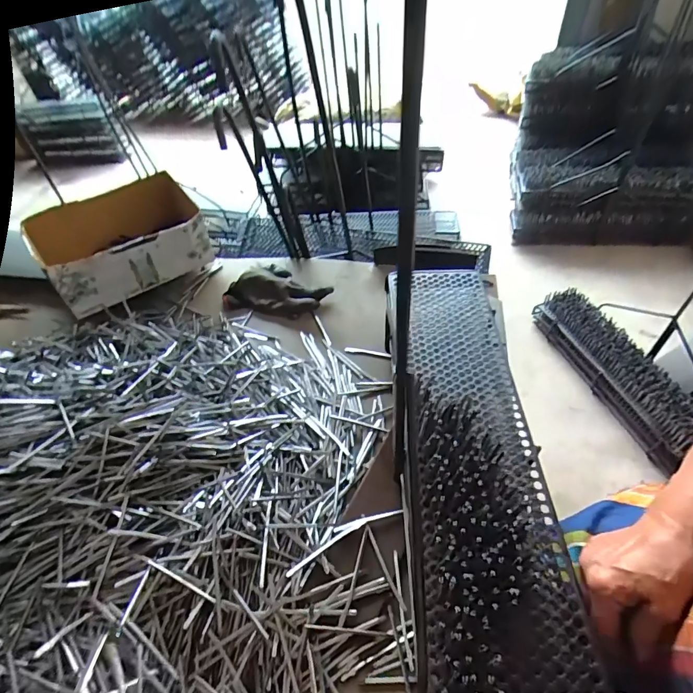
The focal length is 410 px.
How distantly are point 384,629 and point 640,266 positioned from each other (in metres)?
1.591

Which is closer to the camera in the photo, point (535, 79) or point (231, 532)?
point (231, 532)

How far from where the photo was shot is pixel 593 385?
44.89 inches

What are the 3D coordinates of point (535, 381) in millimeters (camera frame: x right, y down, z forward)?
(557, 104, 1195)

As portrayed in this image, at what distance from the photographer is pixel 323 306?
728mm

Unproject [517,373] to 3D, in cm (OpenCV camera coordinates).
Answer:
(51.4, 8.2, 121.8)

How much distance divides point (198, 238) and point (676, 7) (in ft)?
5.768

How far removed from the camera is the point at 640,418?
102.3cm

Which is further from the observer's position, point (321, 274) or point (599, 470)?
point (599, 470)

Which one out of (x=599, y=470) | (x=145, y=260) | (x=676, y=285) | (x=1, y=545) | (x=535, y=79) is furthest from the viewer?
(x=535, y=79)

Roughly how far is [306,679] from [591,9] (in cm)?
251.0

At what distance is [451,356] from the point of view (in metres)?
0.536

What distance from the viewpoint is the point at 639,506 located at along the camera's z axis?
47.1cm

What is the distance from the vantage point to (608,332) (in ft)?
3.750

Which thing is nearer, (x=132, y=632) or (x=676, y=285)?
(x=132, y=632)

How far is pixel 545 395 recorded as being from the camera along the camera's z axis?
1155mm

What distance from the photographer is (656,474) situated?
97.3 centimetres

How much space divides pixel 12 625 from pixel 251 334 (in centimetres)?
45.8

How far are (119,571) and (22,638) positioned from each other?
104 millimetres

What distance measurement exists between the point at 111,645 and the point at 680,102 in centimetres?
223.2

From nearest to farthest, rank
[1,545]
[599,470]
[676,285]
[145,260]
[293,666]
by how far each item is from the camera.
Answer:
[293,666] < [1,545] < [145,260] < [599,470] < [676,285]

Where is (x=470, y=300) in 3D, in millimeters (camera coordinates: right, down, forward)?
(183, -67, 599)

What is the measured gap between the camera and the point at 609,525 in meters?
0.469
